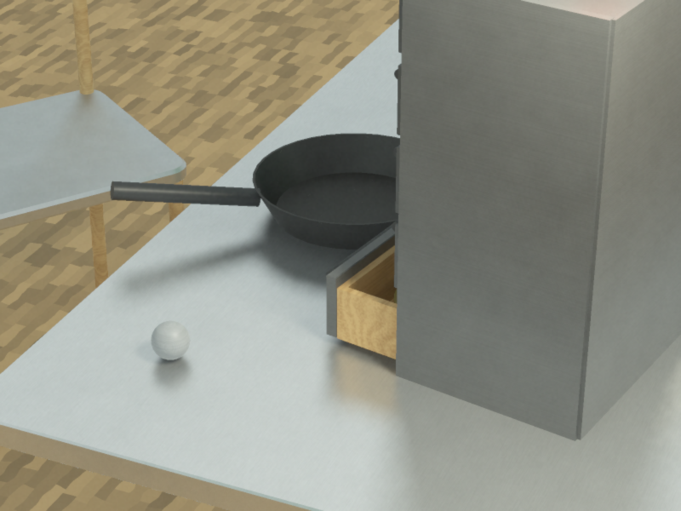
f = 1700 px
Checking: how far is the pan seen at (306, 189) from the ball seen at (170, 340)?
~0.41 meters

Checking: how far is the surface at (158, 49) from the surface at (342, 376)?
~3.10 meters

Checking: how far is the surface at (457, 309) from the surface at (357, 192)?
~0.45 meters

